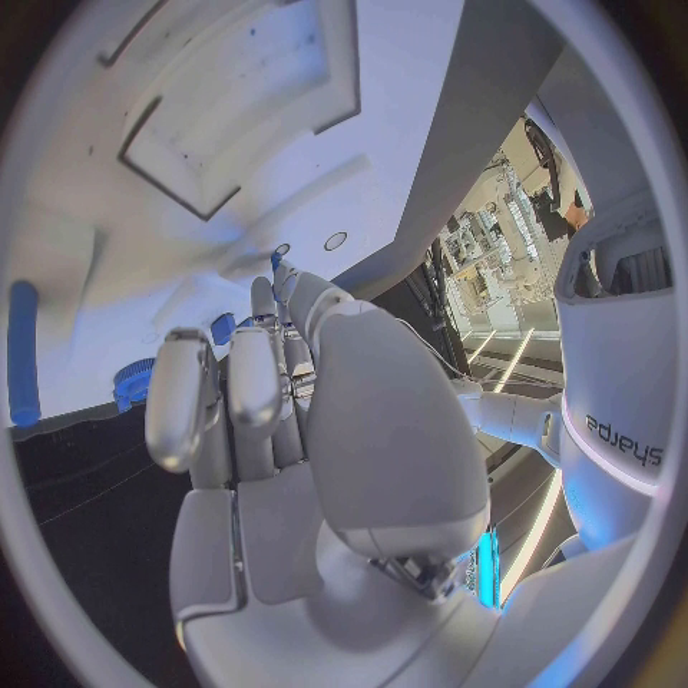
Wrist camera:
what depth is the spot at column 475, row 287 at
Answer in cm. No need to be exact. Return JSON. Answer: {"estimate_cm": 284}
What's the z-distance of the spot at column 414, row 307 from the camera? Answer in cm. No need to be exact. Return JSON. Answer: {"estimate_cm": 69}
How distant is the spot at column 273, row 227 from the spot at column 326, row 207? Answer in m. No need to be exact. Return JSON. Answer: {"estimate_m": 0.04}
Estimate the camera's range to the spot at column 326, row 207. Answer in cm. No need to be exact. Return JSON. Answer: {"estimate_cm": 12}
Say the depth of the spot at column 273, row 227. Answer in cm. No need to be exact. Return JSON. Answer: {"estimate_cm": 11}
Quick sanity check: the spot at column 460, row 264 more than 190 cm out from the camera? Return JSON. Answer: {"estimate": true}
